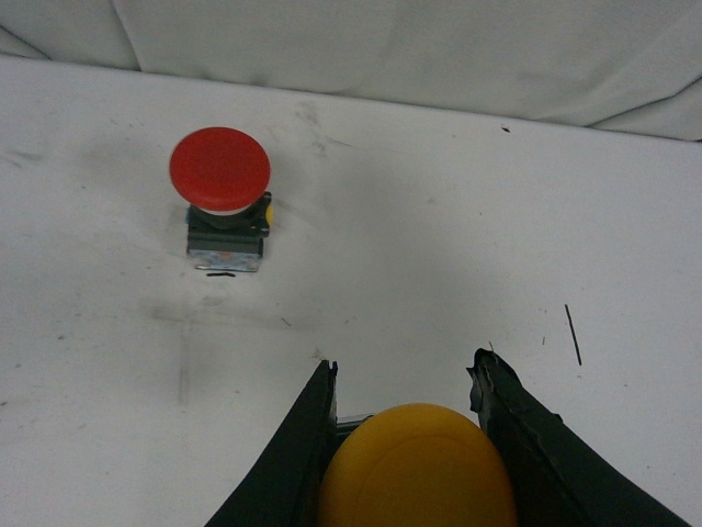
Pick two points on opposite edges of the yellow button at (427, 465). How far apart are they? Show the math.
True span ≈ 3.2 cm
Edges: (329, 465), (504, 465)
Span in the image = 504 − 329 = 175 px
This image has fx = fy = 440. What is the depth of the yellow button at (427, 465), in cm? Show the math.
Distance = focal length × true span ÷ span in the image = 440 × 3.2 ÷ 175 = 8.0 cm
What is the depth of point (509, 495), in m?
0.078
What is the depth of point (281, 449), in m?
0.070
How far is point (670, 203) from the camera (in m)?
0.332
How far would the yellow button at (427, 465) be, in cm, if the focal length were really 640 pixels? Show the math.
Distance = focal length × true span ÷ span in the image = 640 × 3.2 ÷ 175 = 11.7 cm
